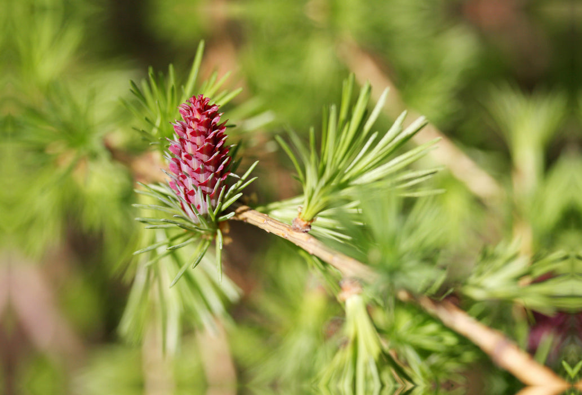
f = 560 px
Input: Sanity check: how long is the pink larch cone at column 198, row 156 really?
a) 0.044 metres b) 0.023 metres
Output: b
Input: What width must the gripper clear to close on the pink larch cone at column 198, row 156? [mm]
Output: 11 millimetres
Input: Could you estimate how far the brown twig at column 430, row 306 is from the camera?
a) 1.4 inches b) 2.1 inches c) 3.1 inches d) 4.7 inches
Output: d
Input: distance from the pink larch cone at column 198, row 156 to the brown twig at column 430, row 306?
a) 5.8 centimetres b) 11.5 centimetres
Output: a
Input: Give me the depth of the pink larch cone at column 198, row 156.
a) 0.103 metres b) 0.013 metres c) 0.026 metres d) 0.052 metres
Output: a
